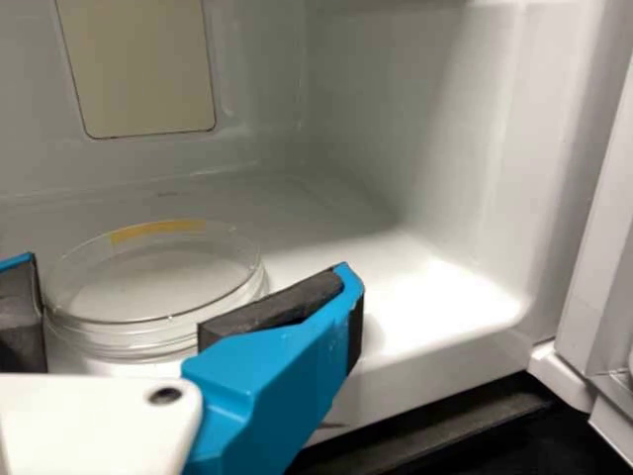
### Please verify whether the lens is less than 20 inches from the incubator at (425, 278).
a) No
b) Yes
b) Yes

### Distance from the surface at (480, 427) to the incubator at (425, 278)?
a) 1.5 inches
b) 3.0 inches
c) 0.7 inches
b) 3.0 inches

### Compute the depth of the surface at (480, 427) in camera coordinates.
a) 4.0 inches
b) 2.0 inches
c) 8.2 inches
c) 8.2 inches

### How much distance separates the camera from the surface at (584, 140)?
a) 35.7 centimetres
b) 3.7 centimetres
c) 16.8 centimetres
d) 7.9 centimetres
c) 16.8 centimetres

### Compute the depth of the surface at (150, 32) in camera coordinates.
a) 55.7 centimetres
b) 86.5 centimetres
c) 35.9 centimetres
c) 35.9 centimetres

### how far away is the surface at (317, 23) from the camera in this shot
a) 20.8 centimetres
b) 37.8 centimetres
b) 37.8 centimetres

